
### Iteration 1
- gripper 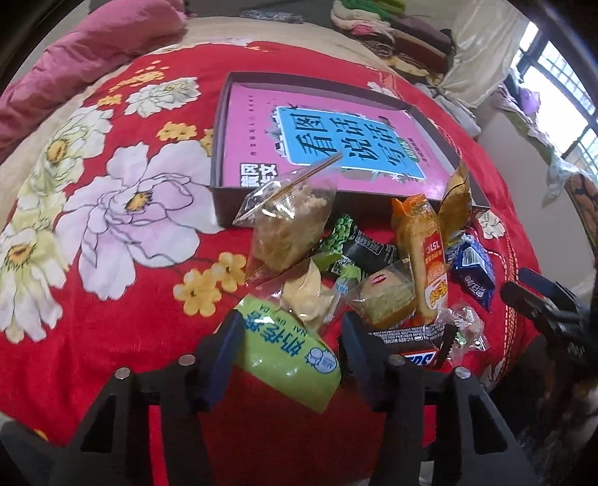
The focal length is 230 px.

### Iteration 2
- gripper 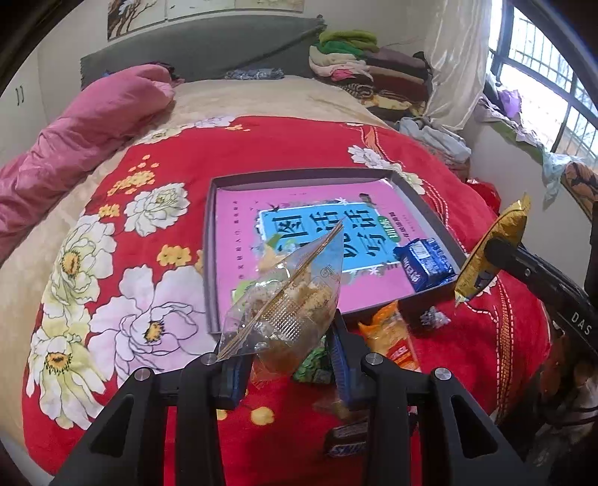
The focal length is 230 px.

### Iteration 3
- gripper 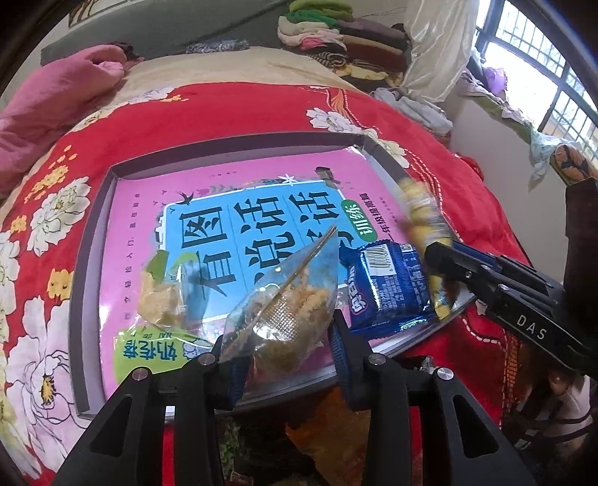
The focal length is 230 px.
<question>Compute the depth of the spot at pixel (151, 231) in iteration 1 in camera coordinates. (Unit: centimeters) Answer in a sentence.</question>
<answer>The distance between the lens and the spot at pixel (151, 231) in iteration 1 is 13.1 cm.</answer>
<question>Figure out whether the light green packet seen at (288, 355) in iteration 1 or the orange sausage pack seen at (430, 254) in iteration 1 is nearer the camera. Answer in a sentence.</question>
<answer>Out of the orange sausage pack seen at (430, 254) in iteration 1 and the light green packet seen at (288, 355) in iteration 1, closest to the camera is the light green packet.</answer>
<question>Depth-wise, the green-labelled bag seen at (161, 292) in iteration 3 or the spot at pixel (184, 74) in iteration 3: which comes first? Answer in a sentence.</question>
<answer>When the green-labelled bag seen at (161, 292) in iteration 3 and the spot at pixel (184, 74) in iteration 3 are compared by distance to the camera, the closer is the green-labelled bag seen at (161, 292) in iteration 3.</answer>
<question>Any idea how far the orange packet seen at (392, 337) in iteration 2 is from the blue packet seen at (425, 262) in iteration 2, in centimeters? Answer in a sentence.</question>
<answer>The real-world distance between the orange packet seen at (392, 337) in iteration 2 and the blue packet seen at (425, 262) in iteration 2 is approximately 11.3 cm.</answer>
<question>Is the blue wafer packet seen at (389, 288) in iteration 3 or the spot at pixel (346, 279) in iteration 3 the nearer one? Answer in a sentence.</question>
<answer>Comparing how far the blue wafer packet seen at (389, 288) in iteration 3 and the spot at pixel (346, 279) in iteration 3 are from the camera, the nearer is the blue wafer packet seen at (389, 288) in iteration 3.</answer>
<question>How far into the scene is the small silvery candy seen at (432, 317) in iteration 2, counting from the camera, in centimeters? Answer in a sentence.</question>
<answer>The photo places the small silvery candy seen at (432, 317) in iteration 2 at a depth of 19.9 cm.</answer>
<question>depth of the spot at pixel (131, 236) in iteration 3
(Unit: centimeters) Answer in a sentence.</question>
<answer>The distance between the camera and the spot at pixel (131, 236) in iteration 3 comes out to 16.1 cm.</answer>
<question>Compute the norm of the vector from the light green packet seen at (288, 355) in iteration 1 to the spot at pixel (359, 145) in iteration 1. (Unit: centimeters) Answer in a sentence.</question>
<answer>The actual distance between the light green packet seen at (288, 355) in iteration 1 and the spot at pixel (359, 145) in iteration 1 is close to 22.6 cm.</answer>
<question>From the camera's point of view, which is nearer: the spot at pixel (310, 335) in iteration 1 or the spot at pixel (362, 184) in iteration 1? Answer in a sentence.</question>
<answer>Weighing the spot at pixel (310, 335) in iteration 1 against the spot at pixel (362, 184) in iteration 1 for camera distance, the nearer is the spot at pixel (310, 335) in iteration 1.</answer>
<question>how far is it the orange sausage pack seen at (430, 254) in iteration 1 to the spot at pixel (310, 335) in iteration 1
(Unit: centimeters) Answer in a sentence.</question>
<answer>As the crow flies, the orange sausage pack seen at (430, 254) in iteration 1 to the spot at pixel (310, 335) in iteration 1 is 10.2 cm.</answer>
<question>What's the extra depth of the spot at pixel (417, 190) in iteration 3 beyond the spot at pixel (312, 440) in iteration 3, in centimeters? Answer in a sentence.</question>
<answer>The spot at pixel (417, 190) in iteration 3 sits deeper in the scene than the spot at pixel (312, 440) in iteration 3, by 10.0 cm.</answer>
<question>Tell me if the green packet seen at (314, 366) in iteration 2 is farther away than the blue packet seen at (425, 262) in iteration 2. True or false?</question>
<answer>false</answer>
